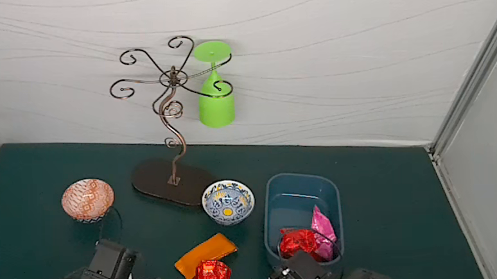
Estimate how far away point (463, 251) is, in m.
1.066
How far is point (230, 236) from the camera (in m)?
1.078
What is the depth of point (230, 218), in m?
1.087
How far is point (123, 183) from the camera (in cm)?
115.8
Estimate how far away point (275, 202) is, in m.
1.121
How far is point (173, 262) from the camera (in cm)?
100.7
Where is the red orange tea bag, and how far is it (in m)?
(211, 272), 0.968 m
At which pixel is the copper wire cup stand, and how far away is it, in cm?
(173, 183), 114.8 cm
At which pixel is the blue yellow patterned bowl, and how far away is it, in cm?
(227, 201), 112.1 cm
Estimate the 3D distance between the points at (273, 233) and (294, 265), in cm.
38.2
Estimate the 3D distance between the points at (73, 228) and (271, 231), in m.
0.455
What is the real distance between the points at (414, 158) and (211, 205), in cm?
56.9
